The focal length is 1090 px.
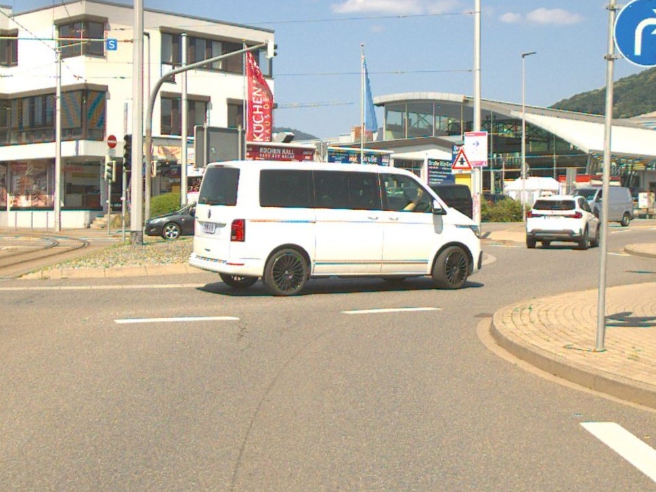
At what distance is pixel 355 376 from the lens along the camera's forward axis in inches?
370

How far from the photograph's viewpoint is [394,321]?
13423mm

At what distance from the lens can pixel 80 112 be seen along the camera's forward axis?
5679cm

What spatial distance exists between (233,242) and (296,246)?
1.02 m

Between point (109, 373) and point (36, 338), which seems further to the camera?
point (36, 338)

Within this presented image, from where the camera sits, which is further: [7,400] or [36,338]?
[36,338]

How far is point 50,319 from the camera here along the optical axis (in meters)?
13.3

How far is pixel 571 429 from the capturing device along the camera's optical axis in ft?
24.0

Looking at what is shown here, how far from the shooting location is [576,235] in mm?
33294

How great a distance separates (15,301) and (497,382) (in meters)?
8.82

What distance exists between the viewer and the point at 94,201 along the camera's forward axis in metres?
59.4

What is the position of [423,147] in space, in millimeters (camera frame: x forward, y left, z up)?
(77853, -6761, 6723)

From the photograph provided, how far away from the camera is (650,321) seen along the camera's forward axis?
1219 centimetres

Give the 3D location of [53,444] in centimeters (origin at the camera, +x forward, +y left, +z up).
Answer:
(688, 173, -119)

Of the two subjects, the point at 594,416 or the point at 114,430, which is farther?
the point at 594,416

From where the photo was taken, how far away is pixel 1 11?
2392 inches

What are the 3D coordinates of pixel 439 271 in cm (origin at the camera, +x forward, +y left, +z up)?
(1758, -177, -39)

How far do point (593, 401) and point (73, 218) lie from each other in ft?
169

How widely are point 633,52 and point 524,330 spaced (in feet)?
10.4

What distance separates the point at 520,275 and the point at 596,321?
9660 mm

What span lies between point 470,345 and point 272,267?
5.62 metres

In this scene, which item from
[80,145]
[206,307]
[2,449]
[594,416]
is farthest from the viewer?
[80,145]

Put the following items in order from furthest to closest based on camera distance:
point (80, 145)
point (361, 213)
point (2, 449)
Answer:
point (80, 145)
point (361, 213)
point (2, 449)
